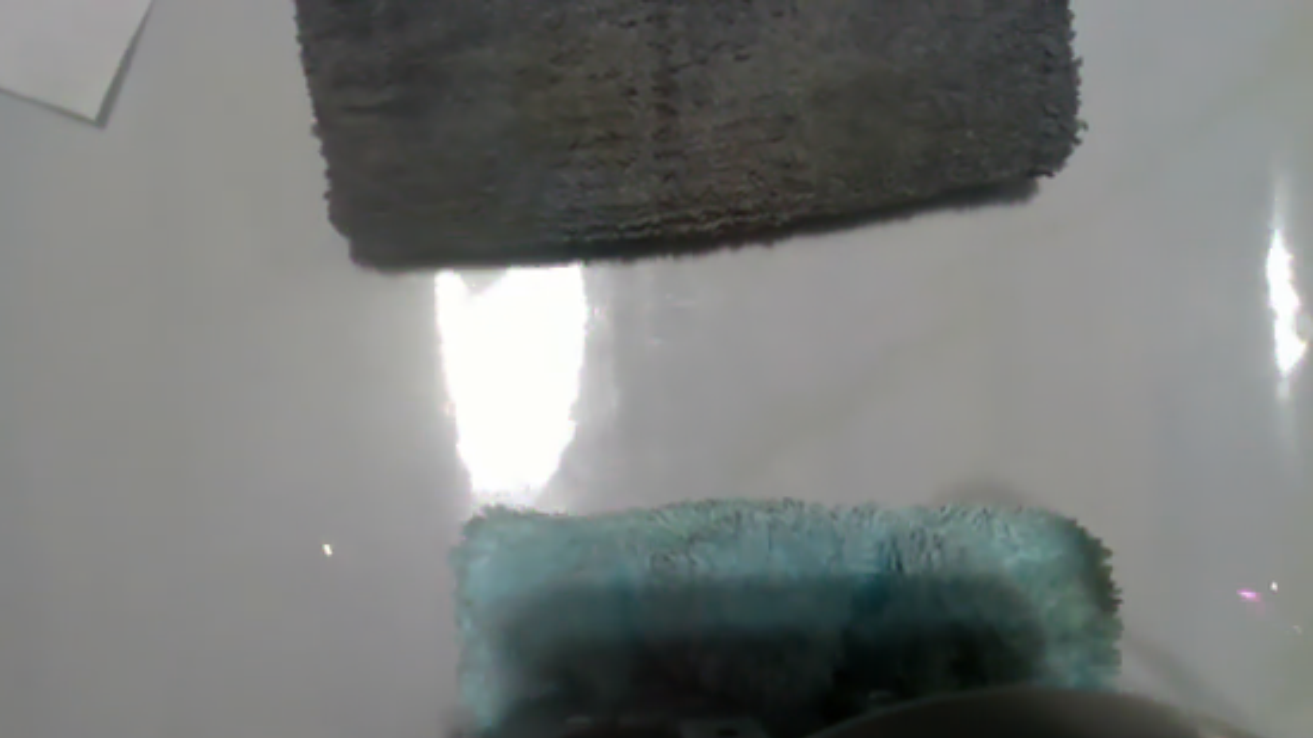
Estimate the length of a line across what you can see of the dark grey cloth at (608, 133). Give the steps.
Actual size ~ 18.6 cm
Opposite edges: (318, 133), (1075, 133)
Size in the image = 1075 - 318 = 757 px
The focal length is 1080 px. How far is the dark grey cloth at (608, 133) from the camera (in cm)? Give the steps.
Distance = focal length * actual size / size in the image = 1080 * 18.6 / 757 = 26.5 cm
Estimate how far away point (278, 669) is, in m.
0.295
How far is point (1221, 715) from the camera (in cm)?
29.7
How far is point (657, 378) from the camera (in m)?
0.299
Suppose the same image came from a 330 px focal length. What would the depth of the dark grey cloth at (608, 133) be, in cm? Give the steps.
Distance = focal length * actual size / size in the image = 330 * 18.6 / 757 = 8.1 cm
